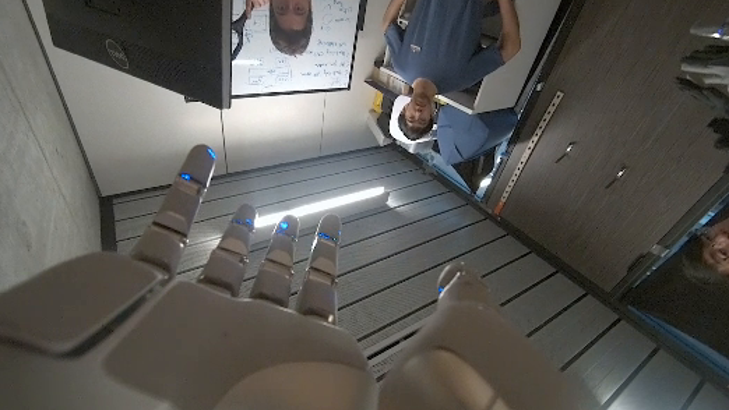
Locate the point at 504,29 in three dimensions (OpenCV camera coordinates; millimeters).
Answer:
(756, -886, 1899)

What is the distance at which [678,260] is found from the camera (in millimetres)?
1909

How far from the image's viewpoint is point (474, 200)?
286.9 centimetres

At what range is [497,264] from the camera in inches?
91.79

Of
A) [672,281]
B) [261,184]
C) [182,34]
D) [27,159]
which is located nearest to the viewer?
[182,34]

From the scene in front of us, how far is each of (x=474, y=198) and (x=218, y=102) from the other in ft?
8.303

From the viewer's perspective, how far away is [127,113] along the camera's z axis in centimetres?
188.3

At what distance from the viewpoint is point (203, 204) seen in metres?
2.164

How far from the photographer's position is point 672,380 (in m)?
1.863

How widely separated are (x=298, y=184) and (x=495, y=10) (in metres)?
1.716

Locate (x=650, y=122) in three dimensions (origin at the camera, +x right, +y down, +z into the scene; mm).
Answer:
(1505, -398, 1902)

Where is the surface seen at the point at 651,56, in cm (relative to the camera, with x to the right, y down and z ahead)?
(147.4, -70.4, 188.1)

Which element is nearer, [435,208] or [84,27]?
[84,27]

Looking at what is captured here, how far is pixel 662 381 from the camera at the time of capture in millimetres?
1842

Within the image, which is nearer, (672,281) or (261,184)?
(672,281)

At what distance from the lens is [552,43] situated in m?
2.204

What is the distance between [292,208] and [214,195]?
1.993 ft

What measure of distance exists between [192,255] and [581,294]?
2.561m

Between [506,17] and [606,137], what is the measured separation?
0.903 metres

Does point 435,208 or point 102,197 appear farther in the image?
point 435,208

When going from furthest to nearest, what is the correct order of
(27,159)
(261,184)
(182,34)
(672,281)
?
(261,184) > (672,281) > (27,159) > (182,34)

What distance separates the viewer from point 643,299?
81.20 inches

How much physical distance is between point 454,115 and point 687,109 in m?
1.109
